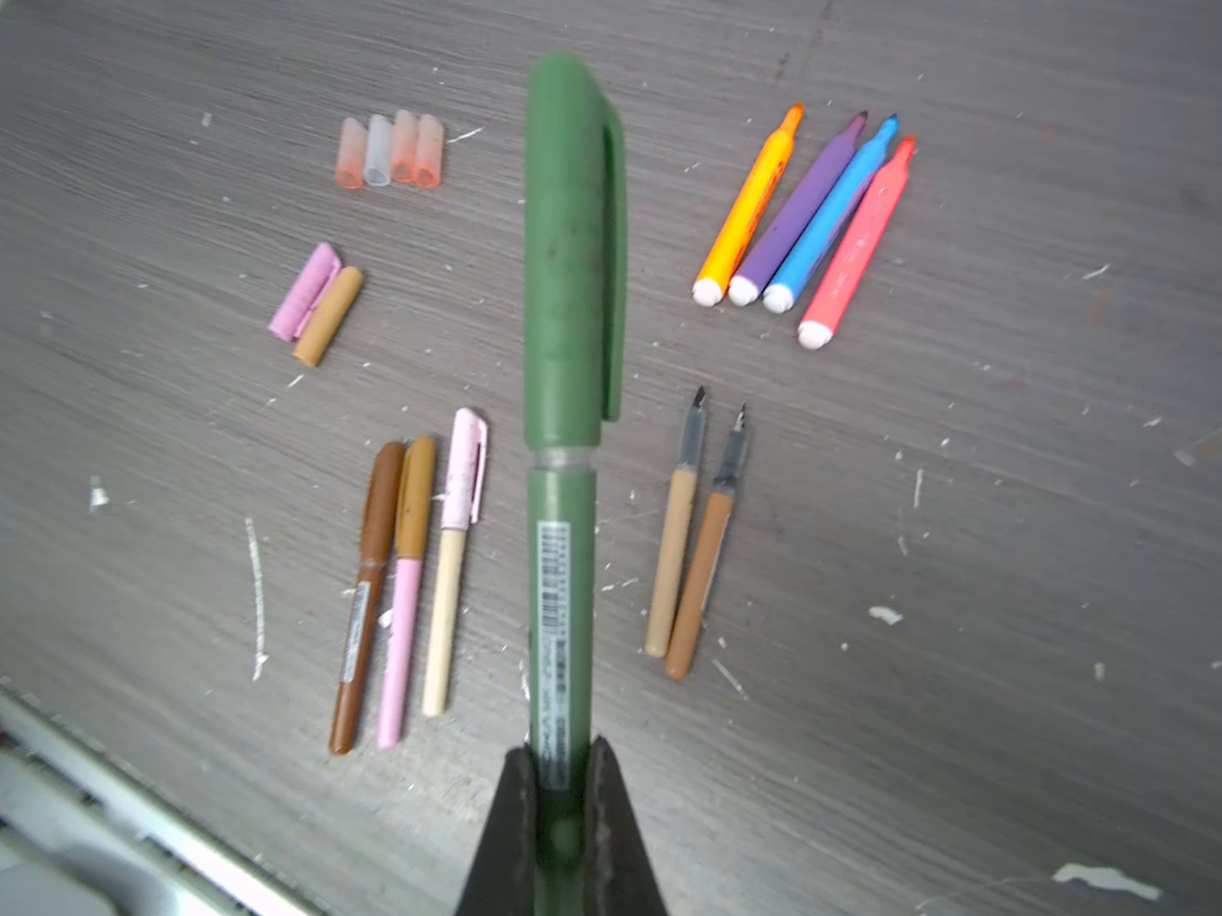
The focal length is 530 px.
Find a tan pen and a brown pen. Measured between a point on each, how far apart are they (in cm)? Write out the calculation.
Tan pen: at (724, 490), depth: about 24.4 cm
Brown pen: at (390, 460), depth: about 26.7 cm
Difference across the image: about 16.3 cm
Depth difference = 26.7 - 24.4 = 2.3 cm
Total distance = sqrt(difference across the image^2 + depth difference^2) = sqrt(16.3^2 + 2.3^2) = 16.5 cm
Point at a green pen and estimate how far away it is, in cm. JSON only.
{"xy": [572, 164], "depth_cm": 8.0}
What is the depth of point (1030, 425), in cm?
24.1
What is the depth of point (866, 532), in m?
0.24
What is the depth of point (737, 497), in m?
0.25
